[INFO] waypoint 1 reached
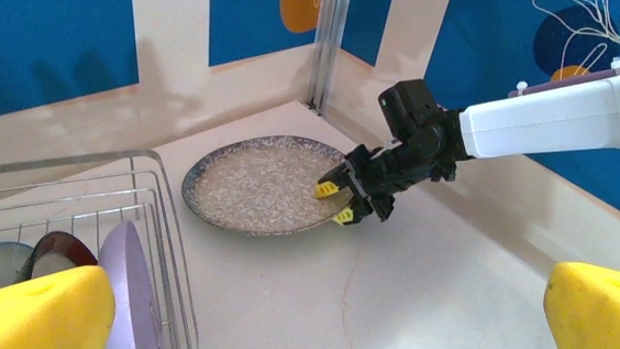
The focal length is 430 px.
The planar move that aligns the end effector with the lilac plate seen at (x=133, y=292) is 5.7 inches to the left and 7.1 inches down.
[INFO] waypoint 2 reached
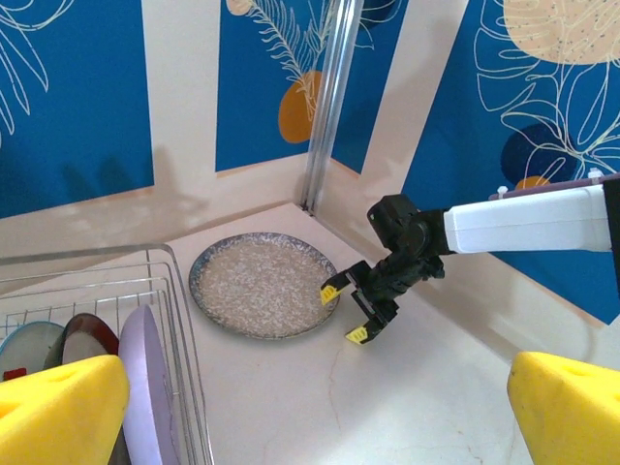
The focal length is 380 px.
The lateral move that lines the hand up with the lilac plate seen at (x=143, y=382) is 5.4 inches to the left.
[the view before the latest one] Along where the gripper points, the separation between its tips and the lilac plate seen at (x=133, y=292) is 6.6 inches.
